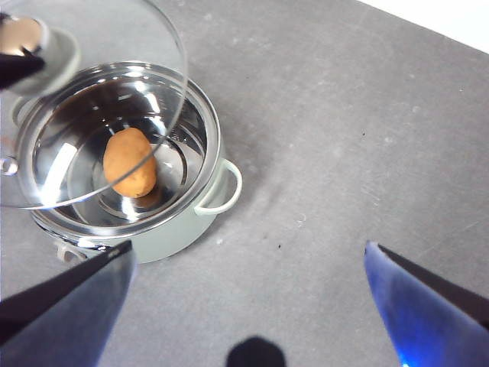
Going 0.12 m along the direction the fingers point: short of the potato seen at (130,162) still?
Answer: Yes
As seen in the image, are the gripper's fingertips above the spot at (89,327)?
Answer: Yes
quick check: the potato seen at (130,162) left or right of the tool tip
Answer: Left
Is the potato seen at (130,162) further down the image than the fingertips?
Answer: No
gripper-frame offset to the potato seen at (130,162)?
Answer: Left: 0.146 m / down: 0.057 m / forward: 0.286 m
